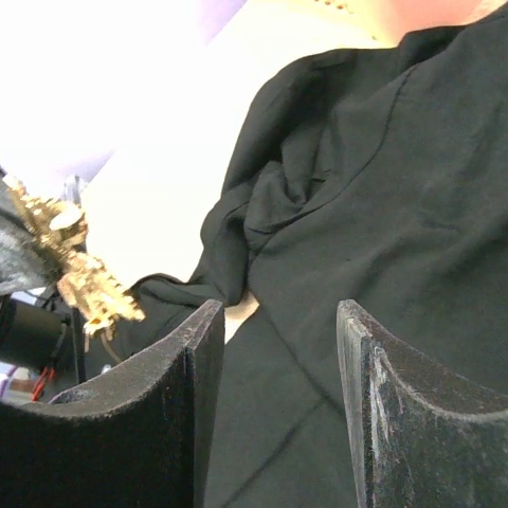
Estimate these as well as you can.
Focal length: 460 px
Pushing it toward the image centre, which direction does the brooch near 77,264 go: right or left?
right
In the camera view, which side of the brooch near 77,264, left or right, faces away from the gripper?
left
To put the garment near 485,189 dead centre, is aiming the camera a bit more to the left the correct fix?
no
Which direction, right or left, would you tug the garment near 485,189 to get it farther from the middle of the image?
right
